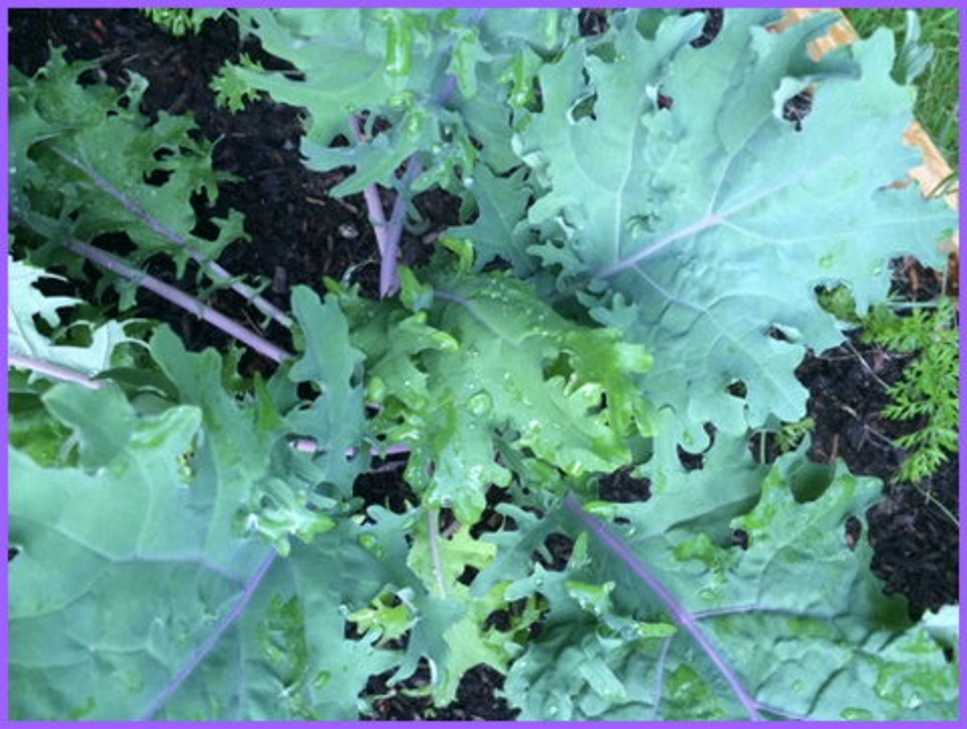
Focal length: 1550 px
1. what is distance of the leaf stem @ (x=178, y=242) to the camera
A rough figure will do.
0.78 m
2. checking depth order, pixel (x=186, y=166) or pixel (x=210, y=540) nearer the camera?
pixel (x=210, y=540)
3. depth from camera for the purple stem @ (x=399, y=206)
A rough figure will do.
0.75 m
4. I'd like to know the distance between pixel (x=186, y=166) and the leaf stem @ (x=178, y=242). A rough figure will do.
0.04 m
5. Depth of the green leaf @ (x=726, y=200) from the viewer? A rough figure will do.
0.66 m
